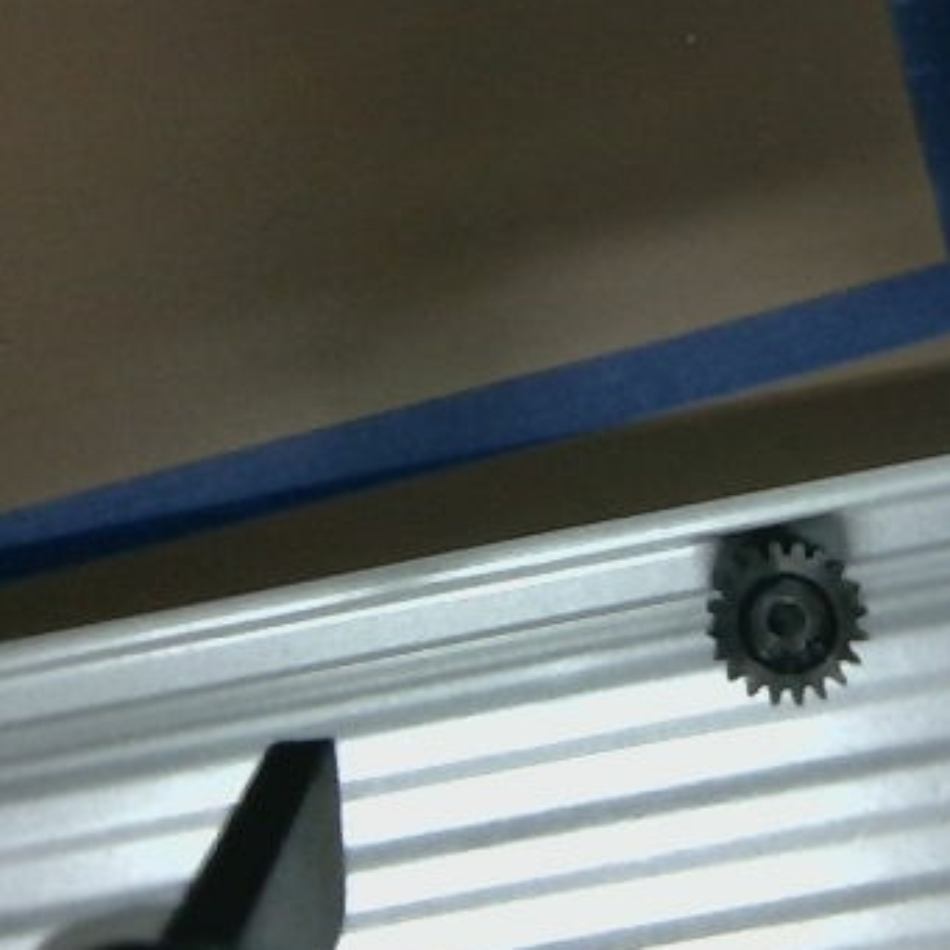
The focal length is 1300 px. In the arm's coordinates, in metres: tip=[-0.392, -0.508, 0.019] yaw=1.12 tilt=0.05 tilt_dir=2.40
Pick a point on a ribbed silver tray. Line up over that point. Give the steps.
Ribbed silver tray: at (569, 773)
Going straight down, the gripper lands at: (710, 691)
Error right in the image ≈ -0.021 m
Error up in the image ≈ -0.012 m
Image right, in the arm's axes = (cos(yaw), sin(yaw)) = (cos(1.12), sin(1.12)) = (0.436, 0.900)
Image up, in the arm's axes = (-sin(yaw), cos(yaw)) = (-0.900, 0.436)
Move = error right × image right + error up × image up = -0.021 × (0.436, 0.900) + (-0.012) × (-0.900, 0.436) = (0.002, -0.024) m
New position = tip + move = (-0.392, -0.508) + (0.002, -0.024) = (-0.390, -0.532) m
Length of the move = √(0.002² + (-0.024)²) = 0.024 m
Lined up before moving (within 0.02 m)? 0.024 ≥ 0.02, so no
